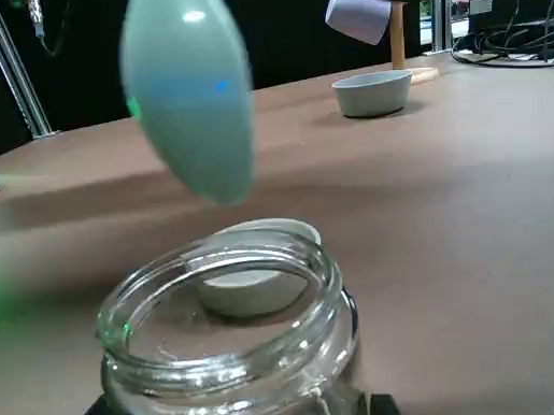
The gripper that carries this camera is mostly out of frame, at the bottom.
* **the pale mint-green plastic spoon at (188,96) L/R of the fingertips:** left
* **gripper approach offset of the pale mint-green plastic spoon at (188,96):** 0.044 m
